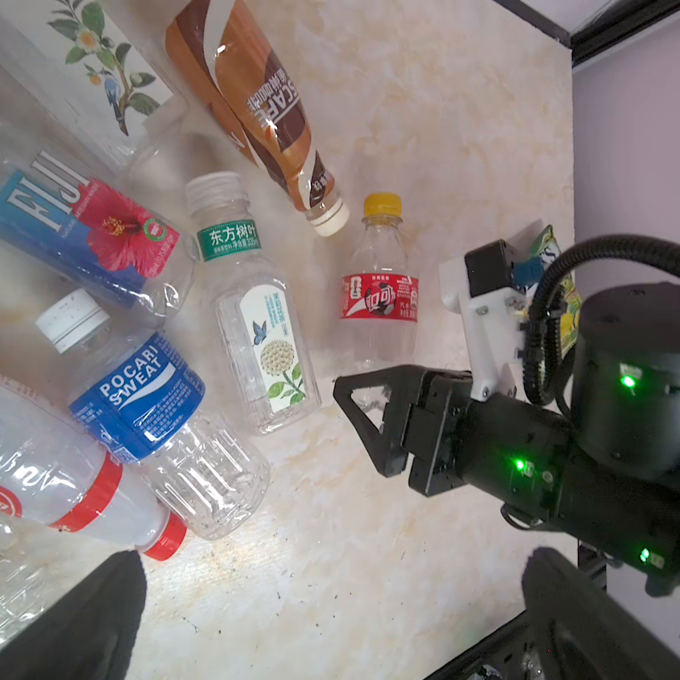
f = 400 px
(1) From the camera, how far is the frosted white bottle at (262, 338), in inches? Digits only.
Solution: 10.3
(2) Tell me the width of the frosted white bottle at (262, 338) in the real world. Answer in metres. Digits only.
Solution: 0.049
